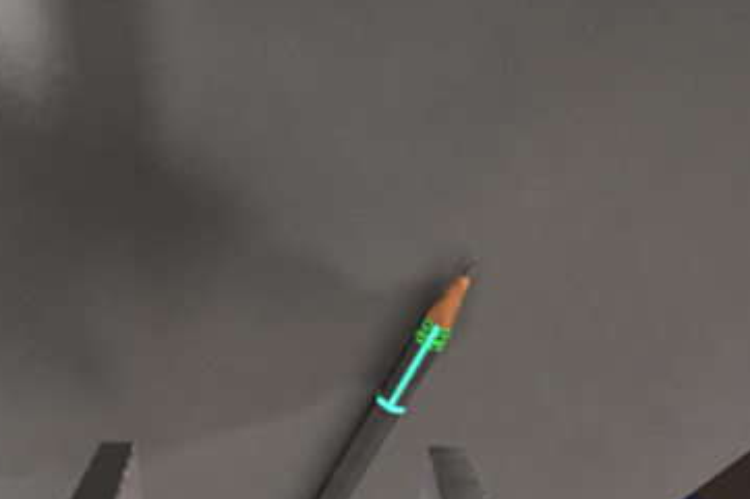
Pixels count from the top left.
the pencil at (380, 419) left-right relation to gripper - Right.
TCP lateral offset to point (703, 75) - Right by 9.9 cm.
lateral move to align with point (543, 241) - Right by 6.5 cm.
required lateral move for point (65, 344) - Left.
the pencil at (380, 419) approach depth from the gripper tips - 3.2 cm.
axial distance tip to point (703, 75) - 6.2 cm.
